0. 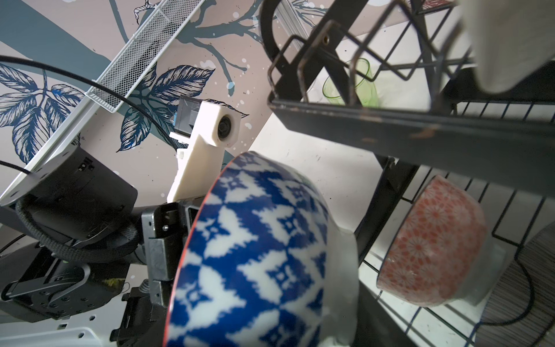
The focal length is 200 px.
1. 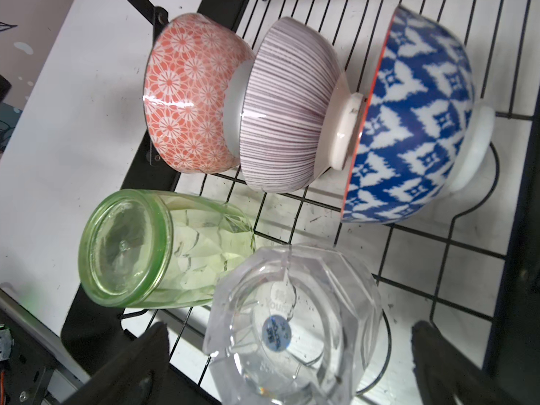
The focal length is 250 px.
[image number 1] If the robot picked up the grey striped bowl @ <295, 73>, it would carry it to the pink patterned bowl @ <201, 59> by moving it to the left in the frame.
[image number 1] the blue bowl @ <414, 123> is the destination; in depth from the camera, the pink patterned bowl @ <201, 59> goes closer
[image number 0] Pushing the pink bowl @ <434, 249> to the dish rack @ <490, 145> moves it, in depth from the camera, closer
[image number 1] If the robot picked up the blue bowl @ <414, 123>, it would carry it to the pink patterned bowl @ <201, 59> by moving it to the left in the frame.
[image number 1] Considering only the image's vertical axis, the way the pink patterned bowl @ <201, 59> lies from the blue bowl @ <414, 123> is up.
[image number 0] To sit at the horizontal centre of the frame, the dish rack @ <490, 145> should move left.
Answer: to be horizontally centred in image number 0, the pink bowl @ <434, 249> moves left.
